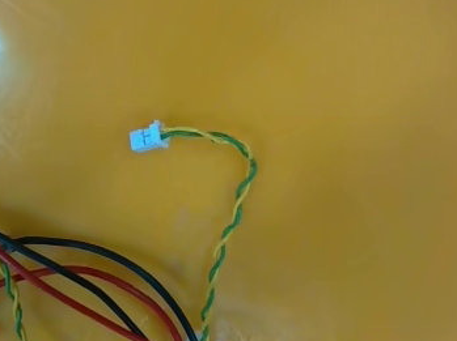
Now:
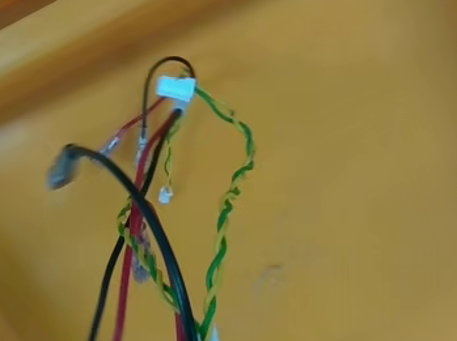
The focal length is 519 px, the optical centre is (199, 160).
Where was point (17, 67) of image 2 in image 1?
out of view
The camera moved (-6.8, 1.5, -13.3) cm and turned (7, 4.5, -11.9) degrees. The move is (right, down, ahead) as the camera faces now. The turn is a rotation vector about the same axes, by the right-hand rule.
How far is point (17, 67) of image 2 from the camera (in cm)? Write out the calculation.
In image 1: out of view, so can't triangulate
Estimated depth ≈ 18.6 cm
